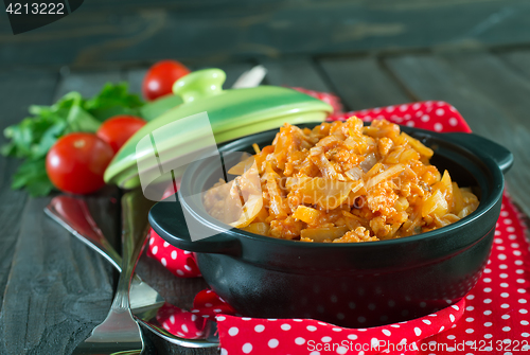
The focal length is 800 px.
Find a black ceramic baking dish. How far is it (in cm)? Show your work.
Position in the image: (343, 266)
Opposite edges: (162, 237), (493, 234)
Size in the image = √((493 − 162)² + (237 − 234)²) = 331 px
Physical size ≈ 14.2 cm
Distance from the camera = focal length × physical size ÷ size in the image = 800 × 14.2 ÷ 331 = 34.3 cm
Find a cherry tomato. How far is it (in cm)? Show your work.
Position in the image: (78, 162)
Opposite edges: (50, 178), (109, 146)
Size in the image = √((109 − 50)² + (178 − 146)²) = 67 px
Physical size ≈ 4.2 cm
Distance from the camera = focal length × physical size ÷ size in the image = 800 × 4.2 ÷ 67 = 50.1 cm
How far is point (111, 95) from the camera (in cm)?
60.5
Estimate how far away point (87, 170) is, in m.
0.490
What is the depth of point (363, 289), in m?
0.337
